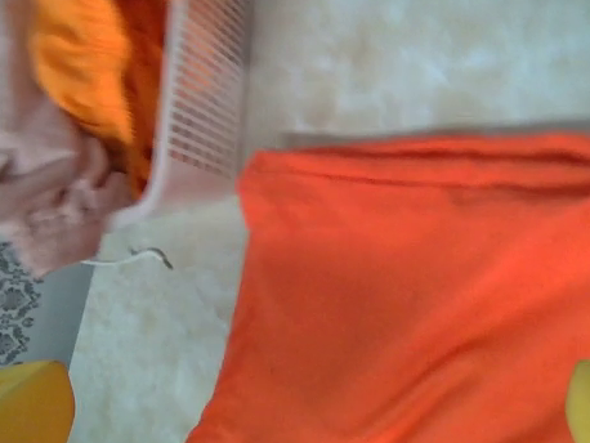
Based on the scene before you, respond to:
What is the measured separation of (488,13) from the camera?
0.325 m

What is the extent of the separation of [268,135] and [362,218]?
6.23 inches

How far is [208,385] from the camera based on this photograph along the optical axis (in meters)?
0.471

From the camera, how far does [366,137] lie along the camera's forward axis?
383mm

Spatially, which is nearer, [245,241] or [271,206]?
[271,206]

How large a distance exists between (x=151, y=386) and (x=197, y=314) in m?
0.104

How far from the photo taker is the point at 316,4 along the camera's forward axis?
45.0 centimetres

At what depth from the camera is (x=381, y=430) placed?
31.3 centimetres

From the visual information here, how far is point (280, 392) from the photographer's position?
1.246 feet

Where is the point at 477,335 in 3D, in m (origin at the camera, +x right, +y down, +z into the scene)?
(0.102, 0.064, 0.282)

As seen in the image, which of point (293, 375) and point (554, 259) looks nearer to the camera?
point (554, 259)

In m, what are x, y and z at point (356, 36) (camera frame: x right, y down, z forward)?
(0.050, -0.152, 0.408)

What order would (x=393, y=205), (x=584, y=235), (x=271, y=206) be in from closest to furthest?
1. (x=584, y=235)
2. (x=393, y=205)
3. (x=271, y=206)

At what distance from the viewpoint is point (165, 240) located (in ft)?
1.850

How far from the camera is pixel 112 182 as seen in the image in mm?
452

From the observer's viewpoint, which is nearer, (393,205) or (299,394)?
(393,205)

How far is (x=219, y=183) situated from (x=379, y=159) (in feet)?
0.560

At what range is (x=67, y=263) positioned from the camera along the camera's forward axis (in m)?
0.408

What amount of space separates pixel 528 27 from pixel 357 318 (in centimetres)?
21.6

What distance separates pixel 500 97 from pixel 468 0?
0.080 metres

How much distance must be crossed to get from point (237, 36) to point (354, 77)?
0.151 meters

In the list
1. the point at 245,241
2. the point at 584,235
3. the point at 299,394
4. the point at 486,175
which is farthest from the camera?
the point at 245,241

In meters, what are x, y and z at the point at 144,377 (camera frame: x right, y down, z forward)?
(-0.158, 0.164, 0.549)
